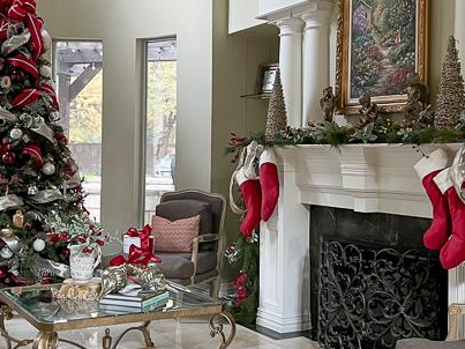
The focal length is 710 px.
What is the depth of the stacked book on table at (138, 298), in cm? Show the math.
Endpoints: (100, 298), (170, 298)
Physical size ≈ 37.7 cm
Size in the image = 170 - 100 = 70 px
Distance from the camera = focal length · physical size / size in the image = 710 · 37.7 / 70 = 382.4 cm
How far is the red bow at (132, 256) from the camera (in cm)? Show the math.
Endpoints: (108, 262), (161, 261)
Physical size ≈ 31.1 cm
Size in the image = √((161 - 108)² + (262 - 261)²) = 53 px
Distance from the camera = focal length · physical size / size in the image = 710 · 31.1 / 53 = 416.6 cm
